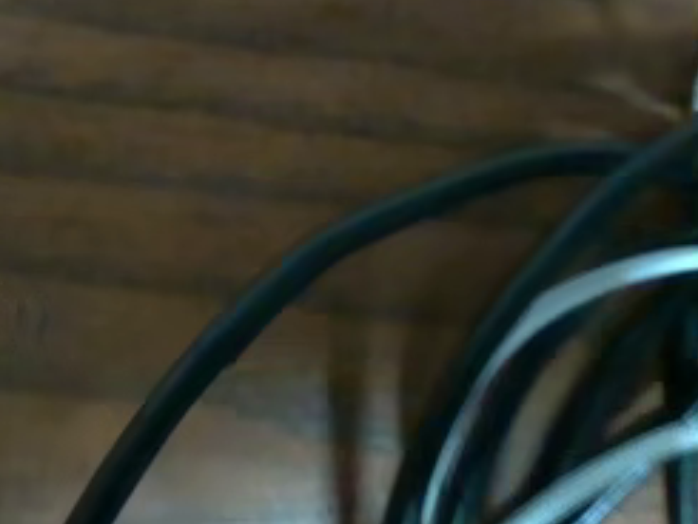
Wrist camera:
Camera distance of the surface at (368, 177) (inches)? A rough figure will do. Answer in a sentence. Along the camera's viewing axis, the surface at (368, 177) is 5 inches out.
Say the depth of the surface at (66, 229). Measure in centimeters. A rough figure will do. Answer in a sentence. The surface at (66, 229) appears at a camera distance of 12 centimeters.
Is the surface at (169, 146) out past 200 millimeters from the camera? No.
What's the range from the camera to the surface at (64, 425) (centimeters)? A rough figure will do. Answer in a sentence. From where the picture was taken, the surface at (64, 425) is about 12 centimeters away.
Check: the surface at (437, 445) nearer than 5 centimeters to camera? No.
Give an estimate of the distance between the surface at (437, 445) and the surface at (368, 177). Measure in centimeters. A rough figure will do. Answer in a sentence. Between the surface at (437, 445) and the surface at (368, 177), the distance is 4 centimeters.
